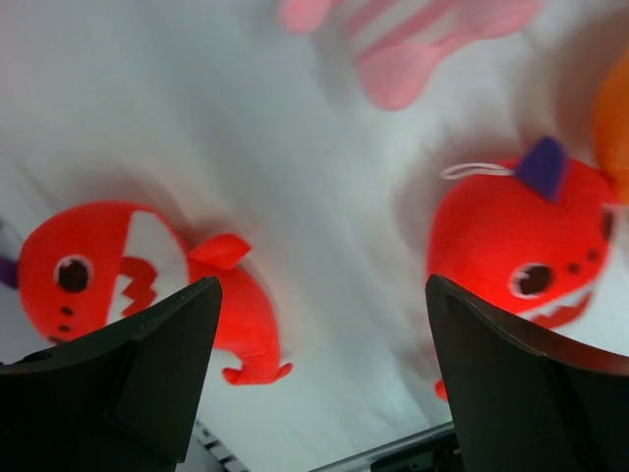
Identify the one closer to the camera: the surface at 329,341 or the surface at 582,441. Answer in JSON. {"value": "surface at 582,441"}
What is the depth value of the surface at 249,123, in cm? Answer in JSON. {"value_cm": 28.0}
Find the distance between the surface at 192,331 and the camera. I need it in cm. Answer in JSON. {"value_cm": 11.8}
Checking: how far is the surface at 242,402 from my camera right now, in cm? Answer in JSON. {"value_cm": 39.9}
